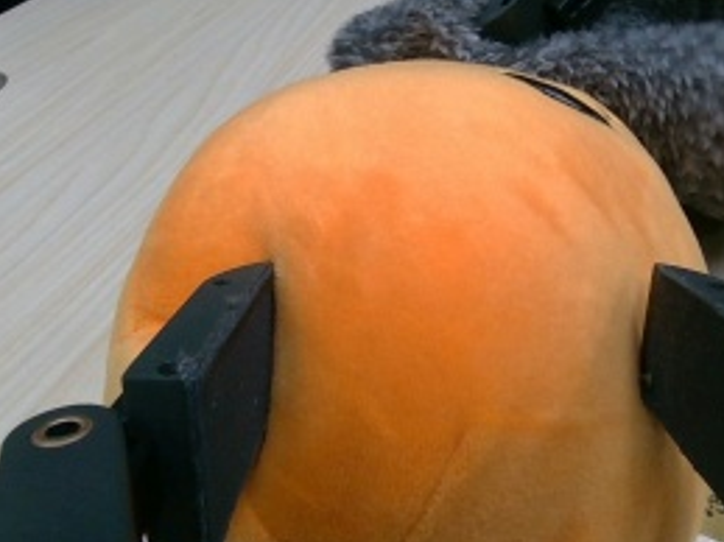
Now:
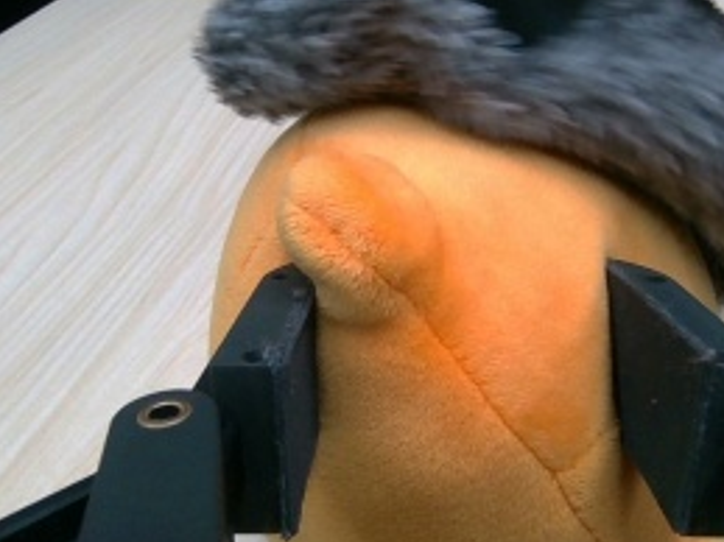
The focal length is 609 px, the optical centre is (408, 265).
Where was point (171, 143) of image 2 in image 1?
[225, 93]
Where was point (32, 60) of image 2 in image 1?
[85, 10]
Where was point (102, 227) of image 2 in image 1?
[155, 167]
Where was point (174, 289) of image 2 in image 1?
hidden
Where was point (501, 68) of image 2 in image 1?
moved
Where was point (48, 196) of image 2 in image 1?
[102, 136]
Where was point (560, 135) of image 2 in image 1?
moved
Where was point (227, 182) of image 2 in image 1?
hidden
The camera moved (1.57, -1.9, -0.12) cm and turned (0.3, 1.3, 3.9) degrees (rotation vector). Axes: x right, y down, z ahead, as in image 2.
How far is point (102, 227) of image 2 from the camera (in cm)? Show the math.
In image 1: (155, 167)
Lens distortion: small
With the camera's turn undone = (155, 167) rotated by (-0.3, -1.3, -3.9) degrees = (133, 187)
Shift in y = 187 - 227 = -40 px
Pixels from centre = 187 - 265 = -78 px
Depth = (focal length · move down - pixels from centre · move ahead) / shift = (609 · (-1.9) - (-78) · (-0.12)) / (-40) = (-1157.1 - 9.36) / (-40) = -1166.46 / (-40) = 29.2 cm
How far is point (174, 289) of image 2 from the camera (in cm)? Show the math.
In image 1: hidden, so can't triangulate
Depth ≈ 25.1 cm
